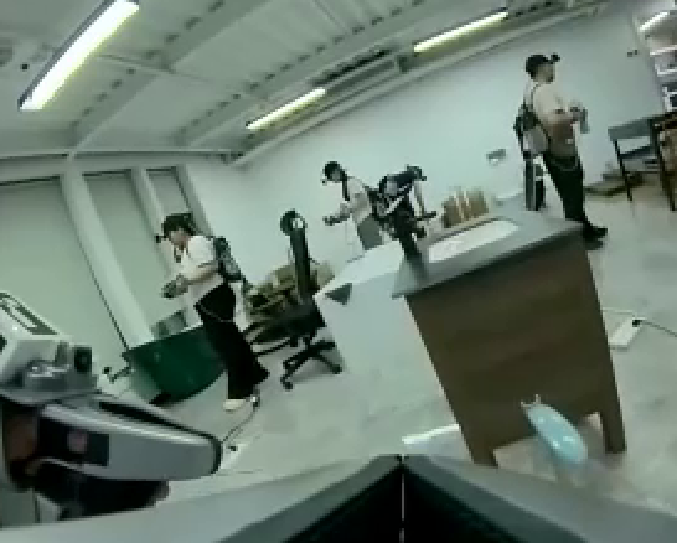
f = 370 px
> Let me know whether the surface at (373, 442) is farther from the camera than 1.1 meters. (Y/N)
Y.
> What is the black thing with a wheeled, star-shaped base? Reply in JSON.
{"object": "office chair"}
> Checking: how far is the point at (561, 427) from my camera right now? Give it in metres. No need to be exact.
Around 0.3 meters.
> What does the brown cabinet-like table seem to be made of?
Its brown side looks like wood or a wood-effect panel.
> Any idea how far the point at (561, 427) is from the surface at (373, 442)? Give it in metres. No need to be exact.
Around 1.4 meters.
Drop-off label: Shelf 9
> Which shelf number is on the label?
Shelf 9
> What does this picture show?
A tilted view of a white-walled room where three people wearing caps and backpacks stand among furniture, with gripper parts in the foreground.
